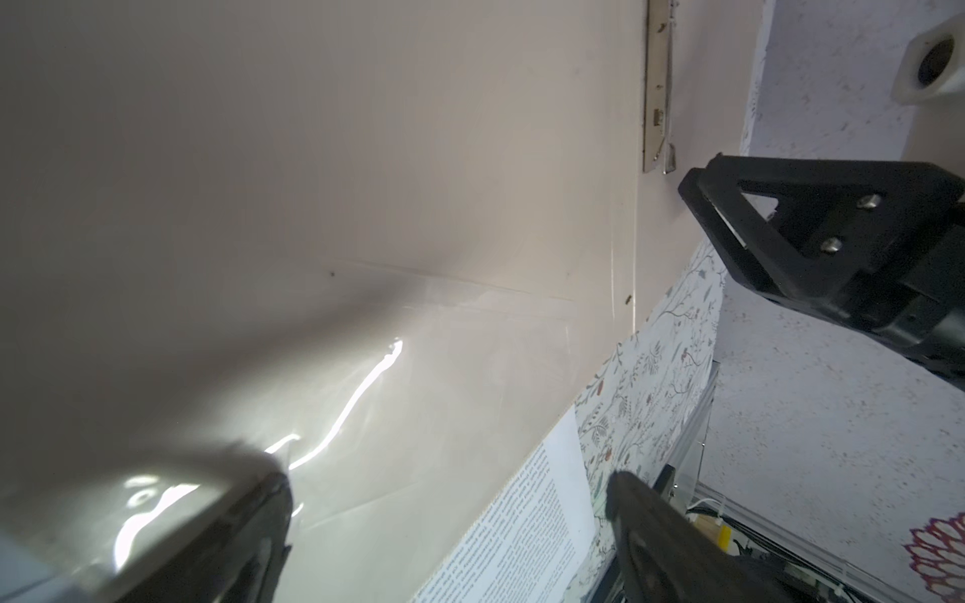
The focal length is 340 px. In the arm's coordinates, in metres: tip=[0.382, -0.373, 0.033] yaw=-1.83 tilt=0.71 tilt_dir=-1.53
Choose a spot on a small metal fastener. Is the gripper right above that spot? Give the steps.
Small metal fastener: at (832, 243)
Spot straight below the gripper: (395, 435)
Gap right in the image ≈ 0.190 m
Gap up in the image ≈ 0.055 m
Image right, in the arm's axes = (cos(yaw), sin(yaw)) = (cos(-1.83), sin(-1.83)) = (-0.256, -0.967)
Image up, in the arm's axes = (-sin(yaw), cos(yaw)) = (0.967, -0.256)
Move = gap right * image right + gap up * image up = 0.190 * (-0.256, -0.967) + 0.055 * (0.967, -0.256) = (0.005, -0.198) m
New position = tip + move = (0.382, -0.373) + (0.005, -0.198) = (0.387, -0.571) m
Length of the move = sqrt(0.005^2 + (-0.198)^2) = 0.198 m
Lined up (within 0.02 m)? 0.198 >= 0.02, so no
